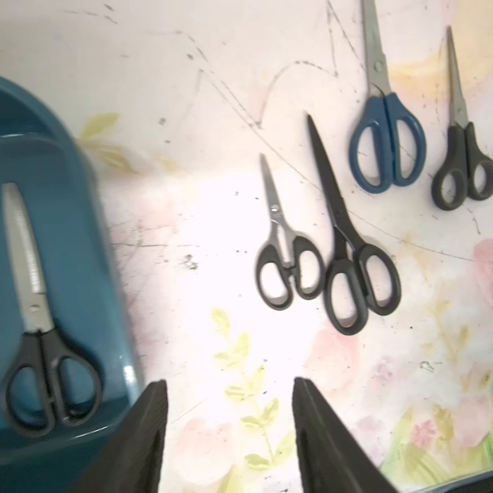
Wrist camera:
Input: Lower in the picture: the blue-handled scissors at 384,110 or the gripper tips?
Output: The gripper tips
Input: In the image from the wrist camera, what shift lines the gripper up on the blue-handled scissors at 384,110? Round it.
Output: 12 centimeters to the right / 8 centimeters up
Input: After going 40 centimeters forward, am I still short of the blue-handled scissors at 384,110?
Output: No
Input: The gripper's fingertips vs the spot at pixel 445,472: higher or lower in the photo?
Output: Higher
